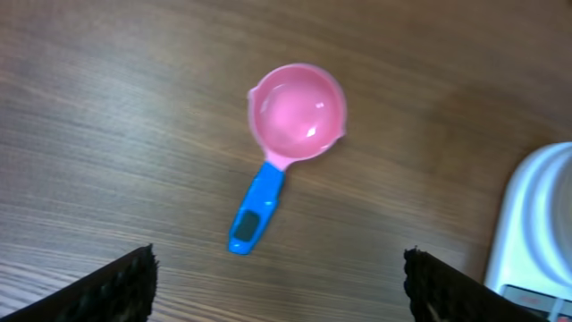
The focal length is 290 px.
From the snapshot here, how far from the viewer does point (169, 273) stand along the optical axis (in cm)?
23.8

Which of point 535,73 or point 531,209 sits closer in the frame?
point 531,209

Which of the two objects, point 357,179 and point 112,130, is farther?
point 357,179

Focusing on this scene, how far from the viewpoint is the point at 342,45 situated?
27.0 cm

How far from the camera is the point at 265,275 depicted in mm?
254

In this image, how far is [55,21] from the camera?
0.224 metres

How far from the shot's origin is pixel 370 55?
27.5 cm

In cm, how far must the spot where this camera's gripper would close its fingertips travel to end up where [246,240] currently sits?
15.0

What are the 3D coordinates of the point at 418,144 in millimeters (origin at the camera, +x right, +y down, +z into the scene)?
(130, -17, 284)

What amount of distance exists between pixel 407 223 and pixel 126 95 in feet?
0.906

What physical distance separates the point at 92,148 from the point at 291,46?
187mm

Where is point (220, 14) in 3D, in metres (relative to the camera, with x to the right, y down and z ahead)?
(-0.057, -0.127, 0.248)

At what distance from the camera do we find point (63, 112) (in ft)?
0.736

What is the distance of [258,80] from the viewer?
0.254 meters

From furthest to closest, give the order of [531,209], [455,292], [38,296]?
1. [531,209]
2. [38,296]
3. [455,292]

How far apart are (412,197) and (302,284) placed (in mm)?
134

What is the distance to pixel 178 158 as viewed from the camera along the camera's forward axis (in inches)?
9.47

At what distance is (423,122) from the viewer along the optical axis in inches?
11.21

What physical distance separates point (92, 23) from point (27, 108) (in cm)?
8.3

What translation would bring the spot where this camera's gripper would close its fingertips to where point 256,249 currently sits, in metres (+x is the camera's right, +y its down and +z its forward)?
(-0.026, 0.043, 0.157)

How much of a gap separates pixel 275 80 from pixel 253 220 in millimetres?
112

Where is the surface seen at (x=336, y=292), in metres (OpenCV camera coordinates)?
(0.046, 0.121, 0.266)

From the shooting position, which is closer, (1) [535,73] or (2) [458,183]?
(2) [458,183]

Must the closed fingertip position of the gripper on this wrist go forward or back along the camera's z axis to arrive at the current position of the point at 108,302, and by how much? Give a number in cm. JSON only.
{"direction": "back", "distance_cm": 2.4}

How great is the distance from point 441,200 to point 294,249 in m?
0.156

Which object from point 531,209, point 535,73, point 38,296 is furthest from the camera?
point 535,73

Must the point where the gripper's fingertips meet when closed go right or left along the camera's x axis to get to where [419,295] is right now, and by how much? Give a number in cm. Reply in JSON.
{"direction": "right", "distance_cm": 4.3}
